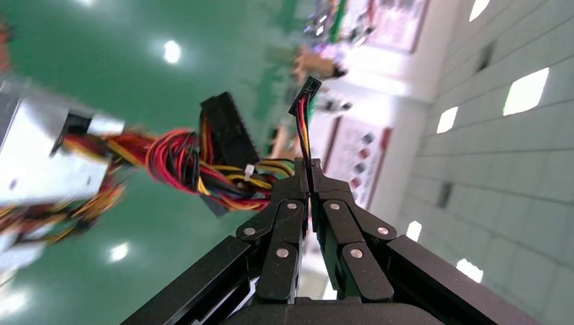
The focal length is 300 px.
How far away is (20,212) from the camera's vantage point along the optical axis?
13.55 inches

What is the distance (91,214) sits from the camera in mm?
422

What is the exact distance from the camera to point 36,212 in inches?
14.53
